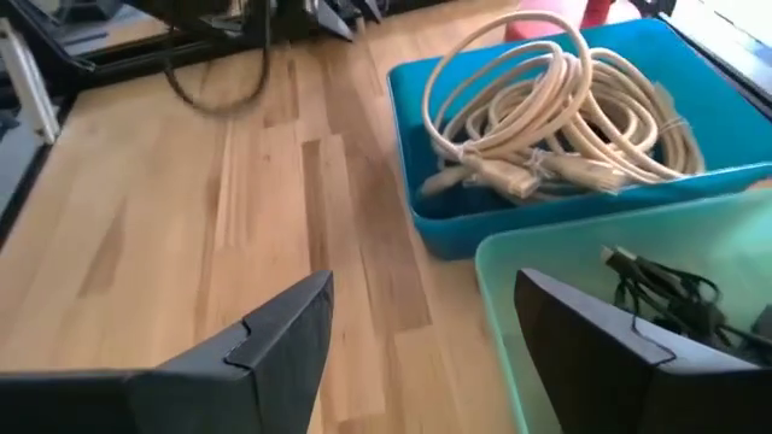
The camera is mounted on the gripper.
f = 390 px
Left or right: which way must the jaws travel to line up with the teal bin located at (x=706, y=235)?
right
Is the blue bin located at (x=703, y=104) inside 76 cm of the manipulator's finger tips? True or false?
true
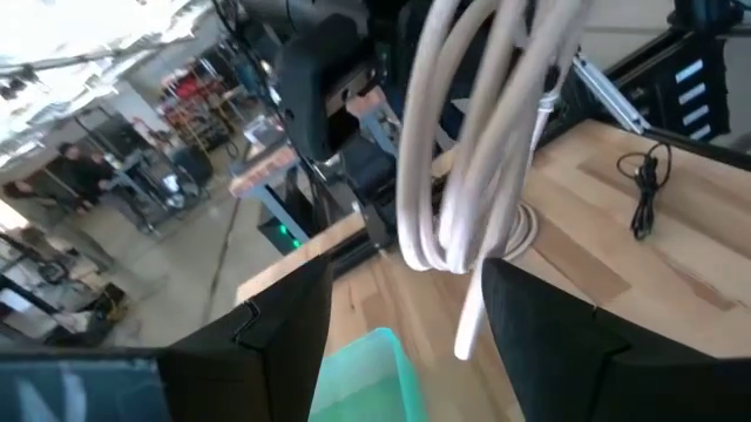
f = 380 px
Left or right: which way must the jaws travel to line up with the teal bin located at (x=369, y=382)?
left
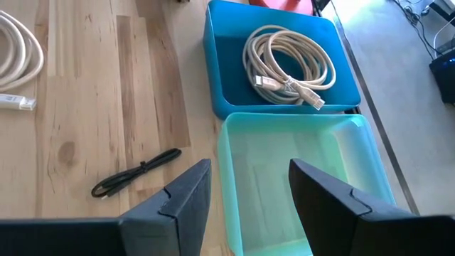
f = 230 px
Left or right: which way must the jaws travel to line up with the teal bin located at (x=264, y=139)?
right
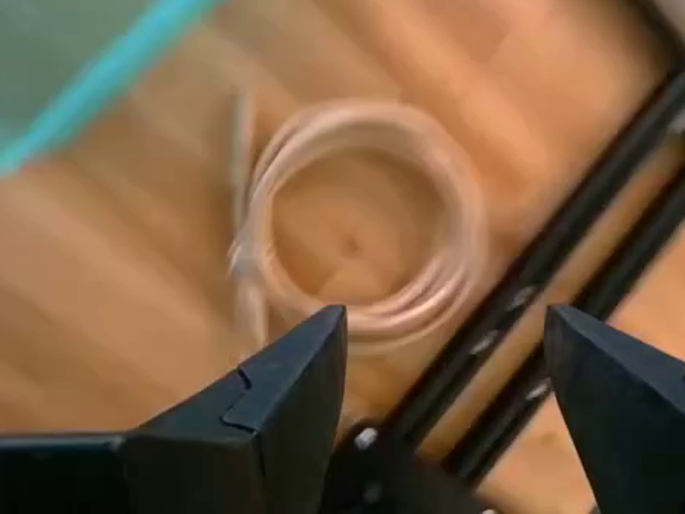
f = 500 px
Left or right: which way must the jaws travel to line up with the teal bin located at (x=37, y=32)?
left
